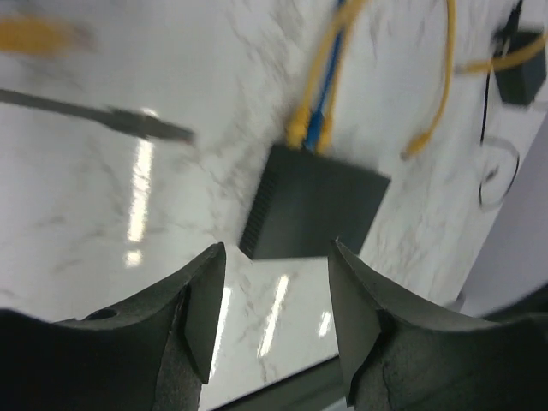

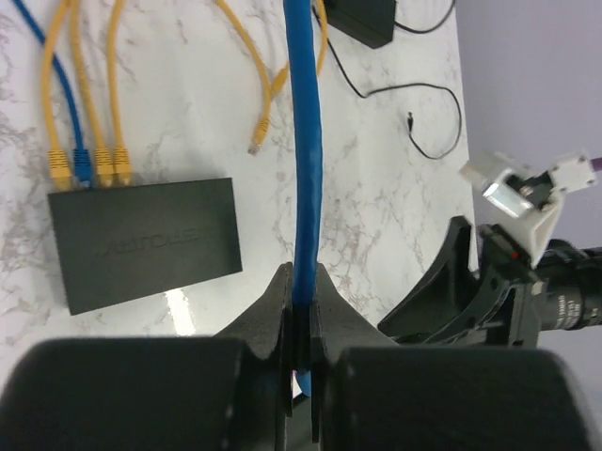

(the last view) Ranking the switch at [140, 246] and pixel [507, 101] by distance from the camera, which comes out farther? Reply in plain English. It would be pixel [507, 101].
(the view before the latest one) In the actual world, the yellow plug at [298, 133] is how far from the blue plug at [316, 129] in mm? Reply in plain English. Around 20 mm.
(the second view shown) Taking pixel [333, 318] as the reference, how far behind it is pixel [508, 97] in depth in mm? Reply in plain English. By about 579 mm.
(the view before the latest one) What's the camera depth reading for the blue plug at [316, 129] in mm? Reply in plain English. Roughly 284 mm from the viewpoint.
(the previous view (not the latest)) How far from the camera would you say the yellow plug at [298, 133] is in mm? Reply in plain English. That's 274 mm.
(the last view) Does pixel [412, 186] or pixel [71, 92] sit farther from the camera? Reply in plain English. Looks like pixel [412, 186].
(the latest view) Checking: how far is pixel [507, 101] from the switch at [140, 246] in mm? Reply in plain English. Just about 671 mm.
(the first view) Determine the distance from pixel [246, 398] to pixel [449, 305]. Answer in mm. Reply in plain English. Close to 590 mm.
